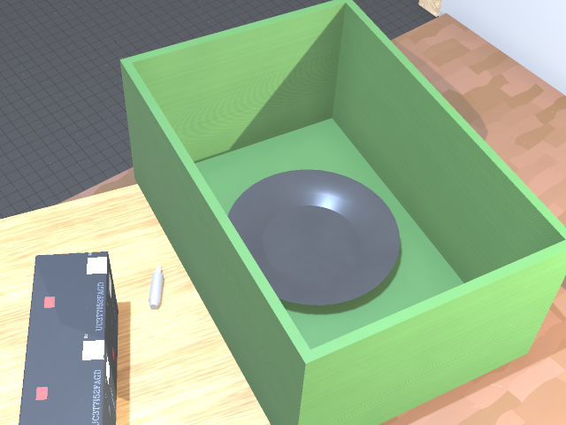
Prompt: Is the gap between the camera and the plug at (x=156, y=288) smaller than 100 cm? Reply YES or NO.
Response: YES

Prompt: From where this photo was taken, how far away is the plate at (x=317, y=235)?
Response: about 91.6 cm

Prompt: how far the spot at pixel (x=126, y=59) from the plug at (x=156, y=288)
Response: about 22.6 cm

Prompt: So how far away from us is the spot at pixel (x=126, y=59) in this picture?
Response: about 84.0 cm

